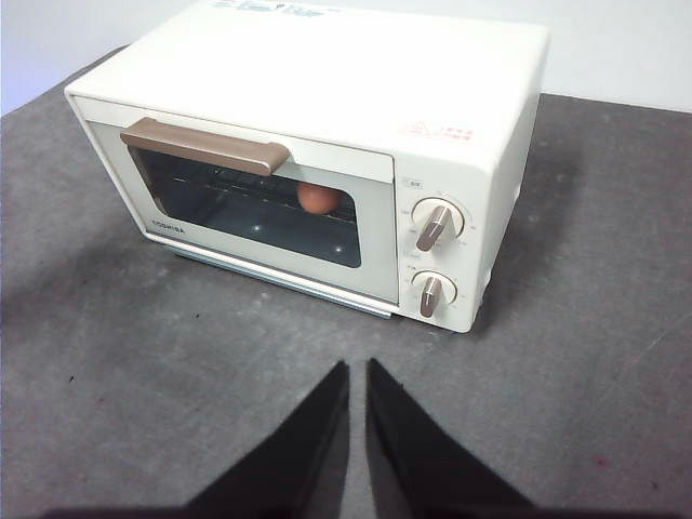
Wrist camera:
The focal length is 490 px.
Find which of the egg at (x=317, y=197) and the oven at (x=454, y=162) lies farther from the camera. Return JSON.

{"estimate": "egg"}

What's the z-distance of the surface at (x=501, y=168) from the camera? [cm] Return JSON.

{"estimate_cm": 31.0}

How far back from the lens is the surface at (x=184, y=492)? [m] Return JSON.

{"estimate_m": 0.373}

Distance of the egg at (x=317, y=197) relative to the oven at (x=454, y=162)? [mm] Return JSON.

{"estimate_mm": 141}

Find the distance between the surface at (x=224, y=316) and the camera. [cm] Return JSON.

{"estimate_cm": 48.5}

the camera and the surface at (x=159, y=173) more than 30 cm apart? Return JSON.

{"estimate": true}

